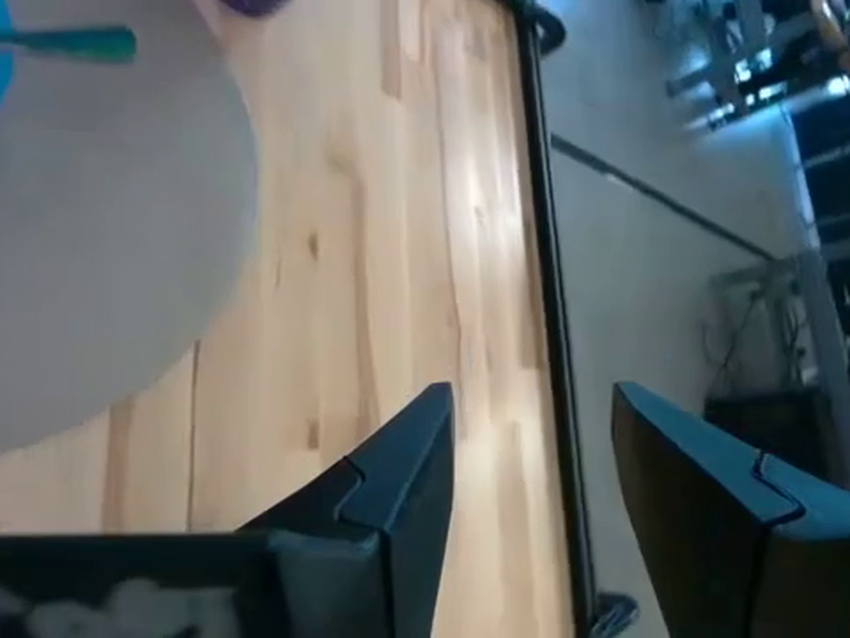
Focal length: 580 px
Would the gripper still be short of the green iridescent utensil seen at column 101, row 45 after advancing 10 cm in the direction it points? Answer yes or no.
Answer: Yes.
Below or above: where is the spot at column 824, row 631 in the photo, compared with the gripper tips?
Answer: Below.
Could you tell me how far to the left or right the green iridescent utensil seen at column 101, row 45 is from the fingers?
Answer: 0.198 m left.
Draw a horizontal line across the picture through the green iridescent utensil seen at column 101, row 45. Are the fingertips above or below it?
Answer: Below.
